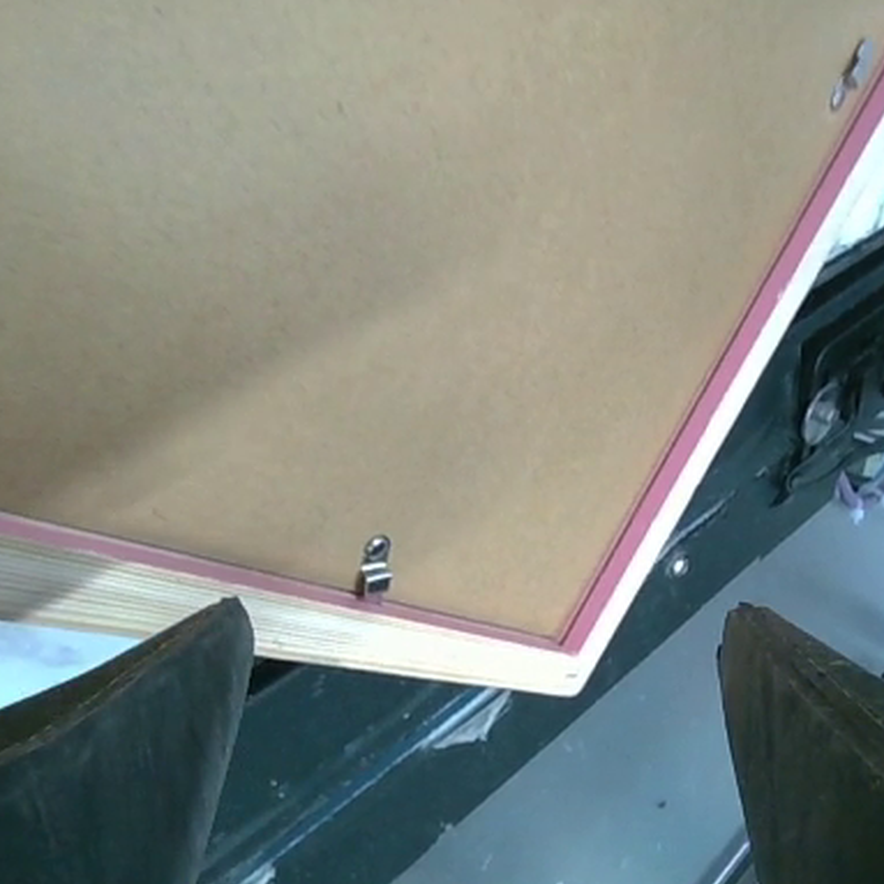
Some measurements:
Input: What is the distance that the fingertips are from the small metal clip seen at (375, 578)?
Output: 8.1 centimetres
